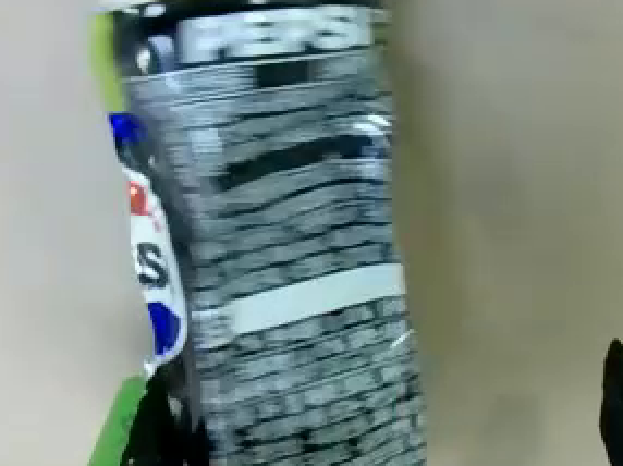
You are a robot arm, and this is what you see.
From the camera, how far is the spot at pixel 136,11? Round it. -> 12 cm
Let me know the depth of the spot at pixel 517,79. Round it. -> 15 cm
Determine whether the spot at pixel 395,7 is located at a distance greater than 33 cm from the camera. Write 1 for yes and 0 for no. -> 0
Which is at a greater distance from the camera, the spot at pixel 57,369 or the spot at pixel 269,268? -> the spot at pixel 57,369
